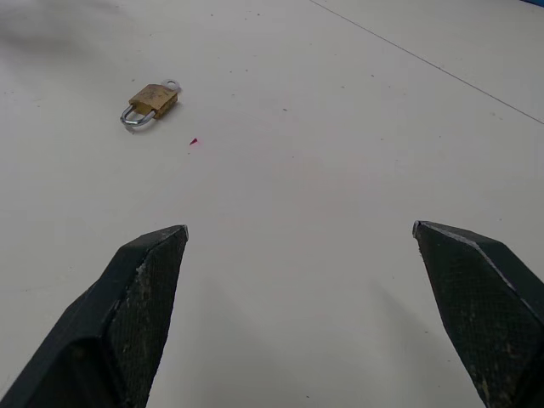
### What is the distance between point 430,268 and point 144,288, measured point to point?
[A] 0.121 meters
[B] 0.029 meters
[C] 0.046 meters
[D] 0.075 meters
[D] 0.075 meters

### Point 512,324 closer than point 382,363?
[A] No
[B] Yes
[B] Yes

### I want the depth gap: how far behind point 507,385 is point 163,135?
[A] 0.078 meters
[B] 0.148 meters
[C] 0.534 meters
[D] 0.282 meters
[B] 0.148 meters

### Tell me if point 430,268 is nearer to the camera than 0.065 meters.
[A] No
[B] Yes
[A] No

